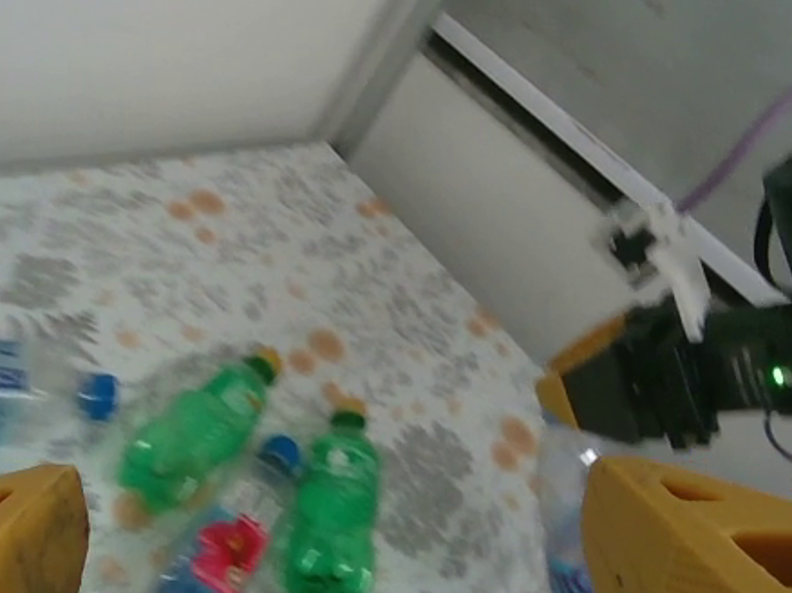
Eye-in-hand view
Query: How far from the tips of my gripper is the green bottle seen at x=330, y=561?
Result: The green bottle seen at x=330, y=561 is located 16.2 inches from the end effector's fingertips.
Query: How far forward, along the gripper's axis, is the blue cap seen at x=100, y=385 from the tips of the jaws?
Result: Counting only the direction the gripper points, the blue cap seen at x=100, y=385 is ahead of the jaw tips by 12.7 inches.
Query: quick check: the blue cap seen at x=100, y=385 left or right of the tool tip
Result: Relative to the gripper, the blue cap seen at x=100, y=385 is on the left.
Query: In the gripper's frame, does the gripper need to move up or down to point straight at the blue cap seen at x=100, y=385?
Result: In the gripper's own frame, the vertical direction toward the blue cap seen at x=100, y=385 is down.
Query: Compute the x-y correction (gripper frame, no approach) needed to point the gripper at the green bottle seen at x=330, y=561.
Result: In the gripper frame, pointing the fingers straight at the green bottle seen at x=330, y=561 calls for a shift of 0.1 inches to the right and 12.6 inches down.
